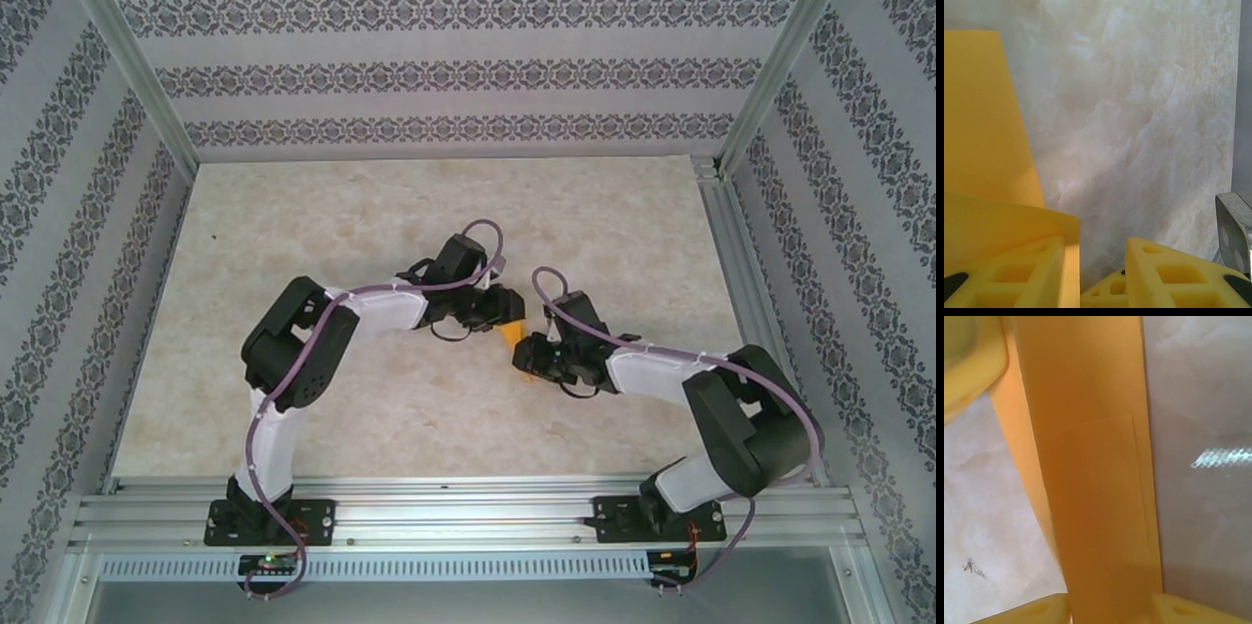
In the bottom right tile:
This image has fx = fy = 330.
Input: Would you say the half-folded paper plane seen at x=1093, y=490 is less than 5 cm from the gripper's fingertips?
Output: yes
